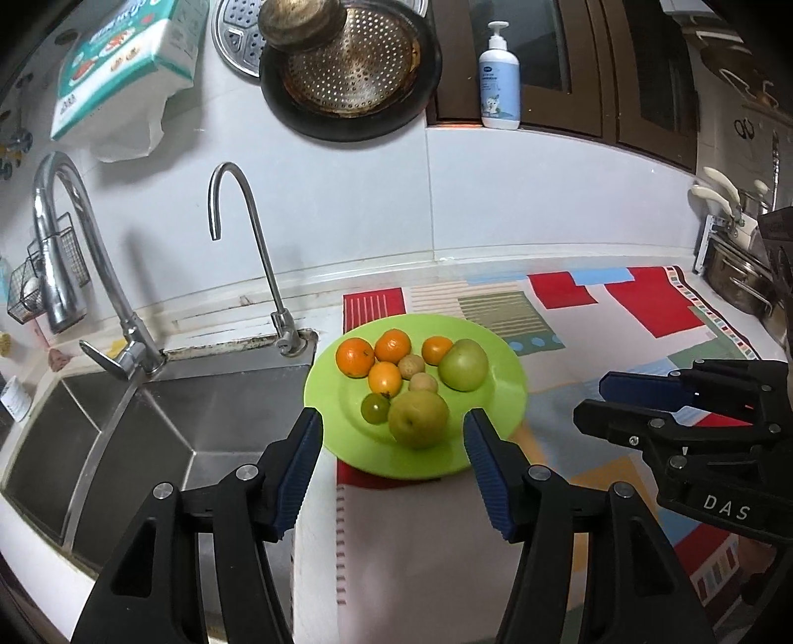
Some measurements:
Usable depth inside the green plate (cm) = 1.4
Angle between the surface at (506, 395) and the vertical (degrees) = 73
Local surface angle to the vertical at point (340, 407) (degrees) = 70
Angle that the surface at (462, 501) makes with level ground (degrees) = 0
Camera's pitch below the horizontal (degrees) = 35
